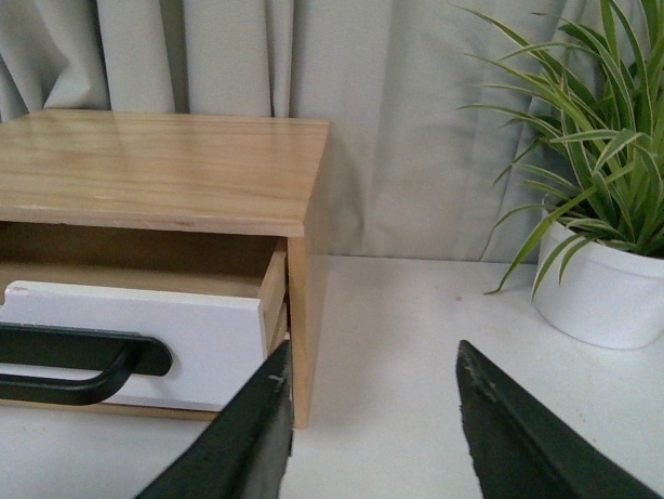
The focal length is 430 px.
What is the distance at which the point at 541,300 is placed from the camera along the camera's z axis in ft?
1.716

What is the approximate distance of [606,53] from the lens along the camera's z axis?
417 mm

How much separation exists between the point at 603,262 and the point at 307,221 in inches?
12.67

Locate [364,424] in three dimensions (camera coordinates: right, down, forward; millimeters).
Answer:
(30, 160, 390)

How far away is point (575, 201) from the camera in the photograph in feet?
1.492

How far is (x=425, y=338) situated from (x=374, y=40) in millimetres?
337

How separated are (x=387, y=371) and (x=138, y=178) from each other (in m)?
0.300

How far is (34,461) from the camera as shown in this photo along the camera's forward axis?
13.85 inches

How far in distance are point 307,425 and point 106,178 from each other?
0.877 ft

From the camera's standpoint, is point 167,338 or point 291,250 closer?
point 167,338

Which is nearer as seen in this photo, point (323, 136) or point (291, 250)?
point (291, 250)

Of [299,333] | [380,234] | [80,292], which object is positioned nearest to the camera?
[80,292]

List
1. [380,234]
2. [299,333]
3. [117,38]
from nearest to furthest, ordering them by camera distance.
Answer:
[299,333]
[117,38]
[380,234]

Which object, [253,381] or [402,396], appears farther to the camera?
[402,396]

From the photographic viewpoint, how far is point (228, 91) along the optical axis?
0.505m

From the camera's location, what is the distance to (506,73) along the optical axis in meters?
0.494

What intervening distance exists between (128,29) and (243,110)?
0.146m

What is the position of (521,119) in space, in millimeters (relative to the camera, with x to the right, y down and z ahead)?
(220, -151, 498)

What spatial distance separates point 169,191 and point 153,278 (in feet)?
0.282

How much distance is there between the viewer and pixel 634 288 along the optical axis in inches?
17.02

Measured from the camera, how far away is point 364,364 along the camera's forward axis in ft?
1.497

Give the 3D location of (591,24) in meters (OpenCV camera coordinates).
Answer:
(0.279, -0.242, 0.461)

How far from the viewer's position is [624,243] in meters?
0.438
